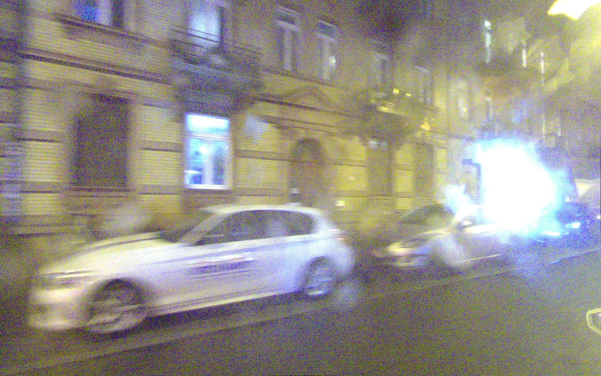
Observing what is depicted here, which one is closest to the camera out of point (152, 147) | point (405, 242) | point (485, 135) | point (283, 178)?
point (405, 242)

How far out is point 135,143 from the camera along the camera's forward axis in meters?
7.56

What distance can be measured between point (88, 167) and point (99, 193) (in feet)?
2.03

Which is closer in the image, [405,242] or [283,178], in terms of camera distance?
[405,242]

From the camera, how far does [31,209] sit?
6547 mm

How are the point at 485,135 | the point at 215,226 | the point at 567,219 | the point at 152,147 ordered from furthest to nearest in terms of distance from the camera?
the point at 485,135, the point at 567,219, the point at 152,147, the point at 215,226

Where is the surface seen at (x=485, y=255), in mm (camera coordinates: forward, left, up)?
(6945, -4124, -1406)

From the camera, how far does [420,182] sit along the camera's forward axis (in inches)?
525

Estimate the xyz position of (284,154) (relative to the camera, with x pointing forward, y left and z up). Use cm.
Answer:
(961, 58, 108)

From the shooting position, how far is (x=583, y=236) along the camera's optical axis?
10.3 m

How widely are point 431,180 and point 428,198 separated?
77 centimetres

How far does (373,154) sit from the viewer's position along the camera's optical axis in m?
11.9

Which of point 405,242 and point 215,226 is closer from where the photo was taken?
point 215,226

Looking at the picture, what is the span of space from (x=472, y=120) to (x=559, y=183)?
11.1 metres

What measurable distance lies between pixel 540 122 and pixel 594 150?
8.29 m

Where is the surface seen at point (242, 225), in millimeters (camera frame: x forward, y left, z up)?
(5135, 1004, -569)

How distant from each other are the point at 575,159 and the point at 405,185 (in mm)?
17746

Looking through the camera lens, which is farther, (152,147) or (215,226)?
(152,147)

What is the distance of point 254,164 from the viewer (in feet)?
30.1

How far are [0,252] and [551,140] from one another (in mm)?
23966

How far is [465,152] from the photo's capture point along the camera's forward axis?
13.6 metres

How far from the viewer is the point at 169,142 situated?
26.1 feet

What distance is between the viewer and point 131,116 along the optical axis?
7.54 m
